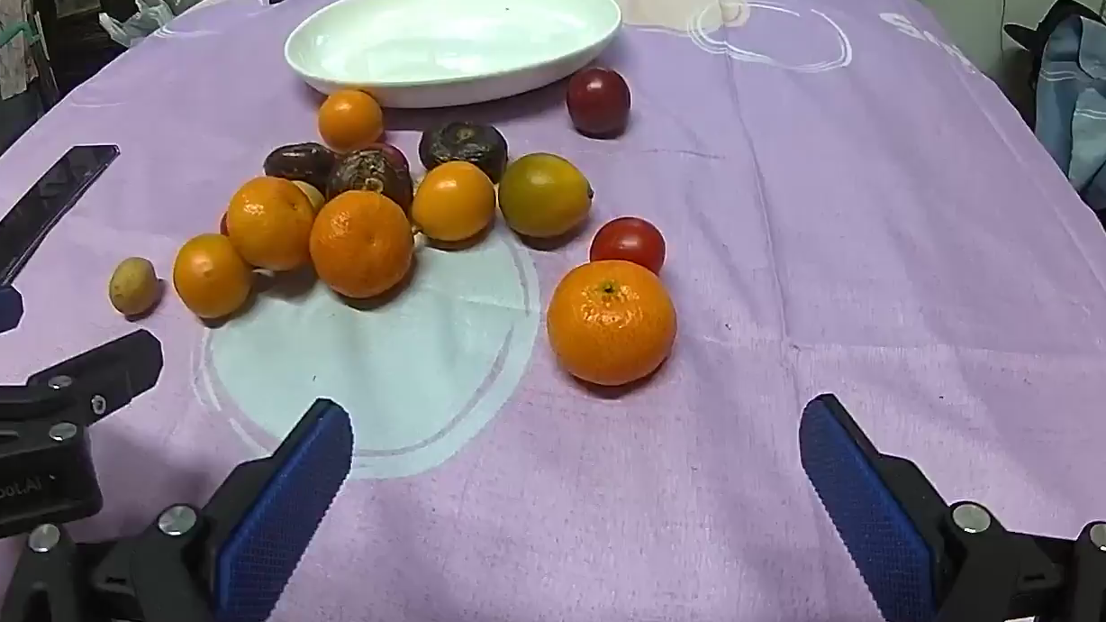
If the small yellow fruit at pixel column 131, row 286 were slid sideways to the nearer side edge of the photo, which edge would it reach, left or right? Left
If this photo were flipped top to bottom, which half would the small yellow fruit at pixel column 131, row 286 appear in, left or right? Left
